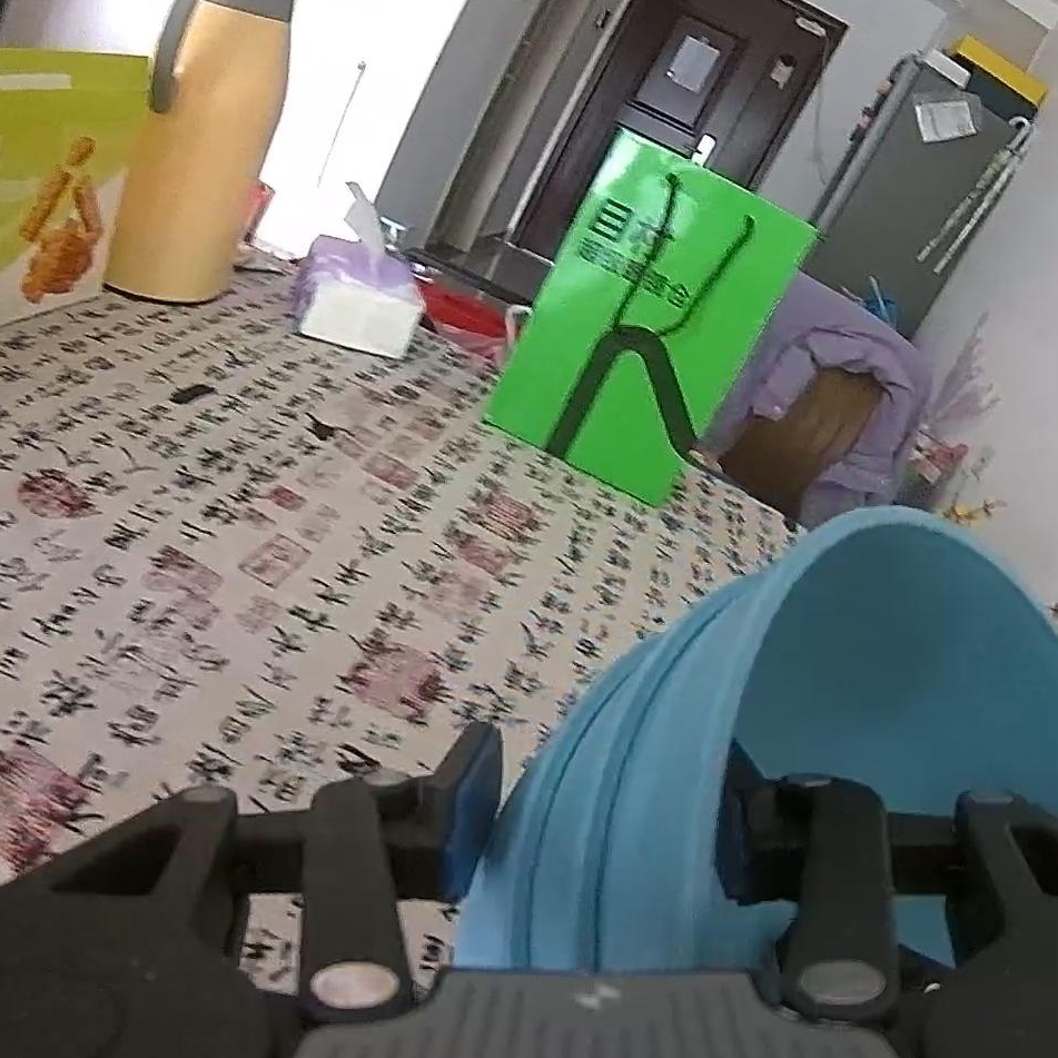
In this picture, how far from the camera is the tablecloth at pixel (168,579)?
386 mm
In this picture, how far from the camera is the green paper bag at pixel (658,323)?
668 mm
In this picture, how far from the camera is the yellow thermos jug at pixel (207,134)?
554 mm
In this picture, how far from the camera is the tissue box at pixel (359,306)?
694 mm
